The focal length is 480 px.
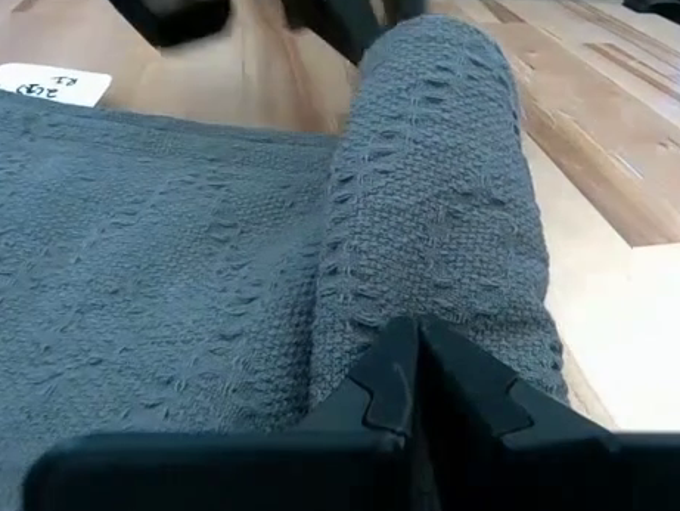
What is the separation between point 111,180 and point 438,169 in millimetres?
152

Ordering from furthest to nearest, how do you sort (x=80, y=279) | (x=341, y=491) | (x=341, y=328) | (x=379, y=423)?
(x=80, y=279)
(x=341, y=328)
(x=379, y=423)
(x=341, y=491)

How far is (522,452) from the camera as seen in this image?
5.2cm

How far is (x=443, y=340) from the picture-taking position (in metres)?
0.088

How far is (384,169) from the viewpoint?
0.124 metres

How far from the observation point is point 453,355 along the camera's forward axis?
0.082 meters

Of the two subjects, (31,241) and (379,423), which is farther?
(31,241)

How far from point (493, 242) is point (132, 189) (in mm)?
157

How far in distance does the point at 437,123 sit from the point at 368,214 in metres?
0.037

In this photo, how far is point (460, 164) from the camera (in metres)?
0.126

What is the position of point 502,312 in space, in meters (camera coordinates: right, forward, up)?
(0.038, 0.108, -0.013)

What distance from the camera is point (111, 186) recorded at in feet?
0.687

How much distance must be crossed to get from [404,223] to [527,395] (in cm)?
5.8

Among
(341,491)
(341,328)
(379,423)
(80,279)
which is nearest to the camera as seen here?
(341,491)

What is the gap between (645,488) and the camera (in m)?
0.033

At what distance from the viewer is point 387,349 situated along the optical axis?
0.084 meters

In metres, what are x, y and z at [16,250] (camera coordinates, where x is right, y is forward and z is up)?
(-0.117, 0.182, 0.002)

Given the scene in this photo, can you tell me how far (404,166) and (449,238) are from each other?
23 millimetres

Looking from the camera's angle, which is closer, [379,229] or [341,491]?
[341,491]

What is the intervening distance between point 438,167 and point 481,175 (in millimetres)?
12

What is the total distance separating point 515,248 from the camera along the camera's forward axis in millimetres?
117

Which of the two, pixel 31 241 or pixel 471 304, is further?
pixel 31 241

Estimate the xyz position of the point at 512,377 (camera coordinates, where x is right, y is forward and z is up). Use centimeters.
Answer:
(2.7, 7.3, -1.9)
